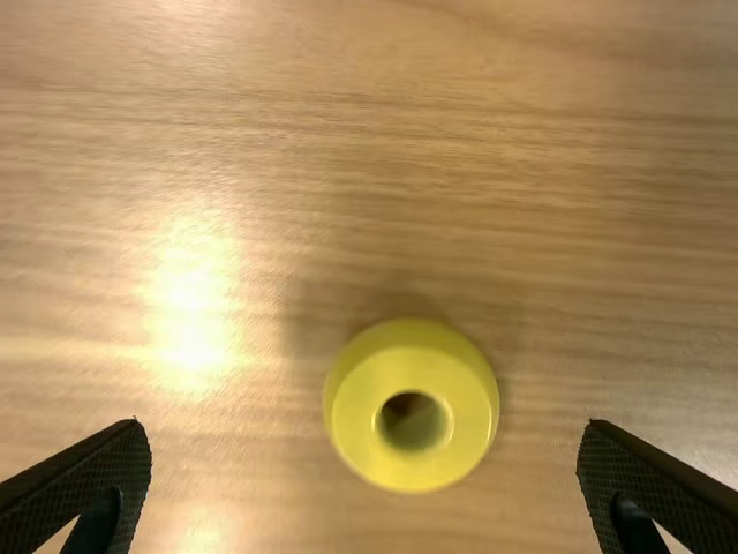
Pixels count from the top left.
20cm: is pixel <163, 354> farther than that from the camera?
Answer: No
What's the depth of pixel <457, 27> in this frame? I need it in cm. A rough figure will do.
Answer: 12cm
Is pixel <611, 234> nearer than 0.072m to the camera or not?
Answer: No
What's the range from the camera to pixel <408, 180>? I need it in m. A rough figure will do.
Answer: 0.12m
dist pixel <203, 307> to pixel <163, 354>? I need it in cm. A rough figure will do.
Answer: 2cm
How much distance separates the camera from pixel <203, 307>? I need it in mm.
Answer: 137mm
